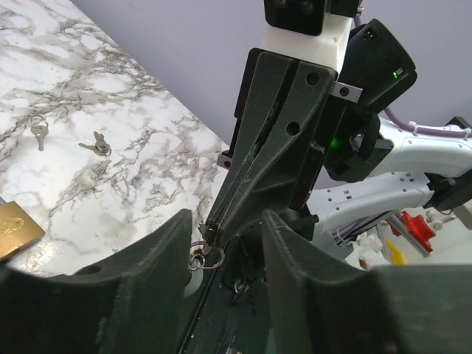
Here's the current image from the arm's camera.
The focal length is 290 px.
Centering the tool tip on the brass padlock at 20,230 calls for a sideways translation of 22.3 centimetres to the left.
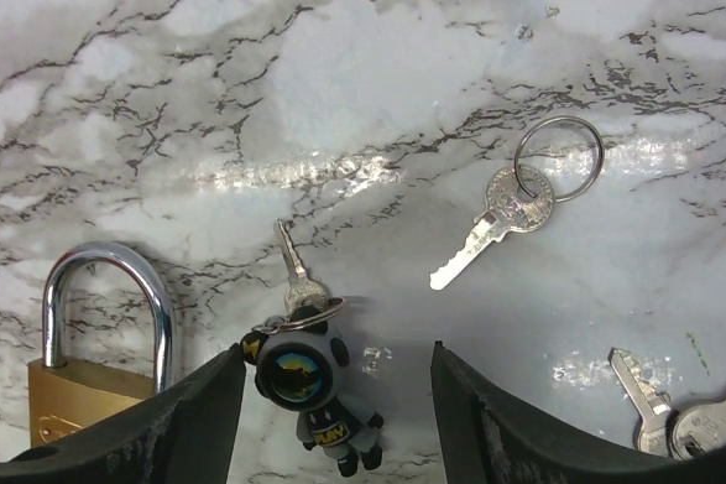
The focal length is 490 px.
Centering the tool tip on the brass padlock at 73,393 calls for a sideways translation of 9.6 centimetres to the left.
